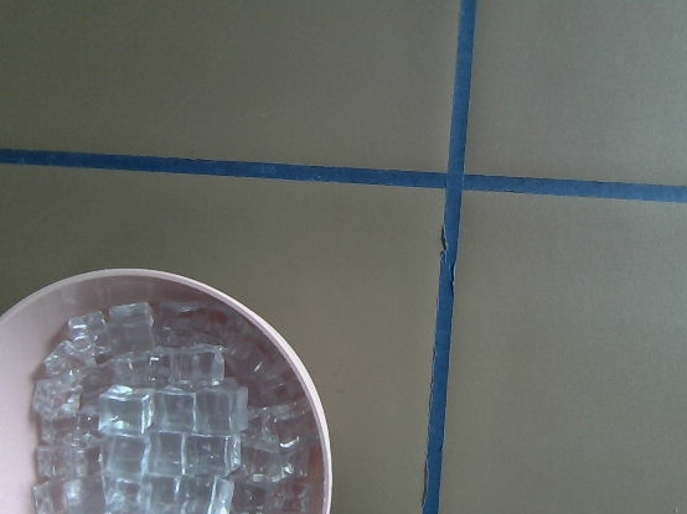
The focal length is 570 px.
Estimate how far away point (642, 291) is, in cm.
35.8
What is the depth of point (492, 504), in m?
0.364
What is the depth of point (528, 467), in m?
0.362
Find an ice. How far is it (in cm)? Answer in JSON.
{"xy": [125, 408], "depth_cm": 31.9}
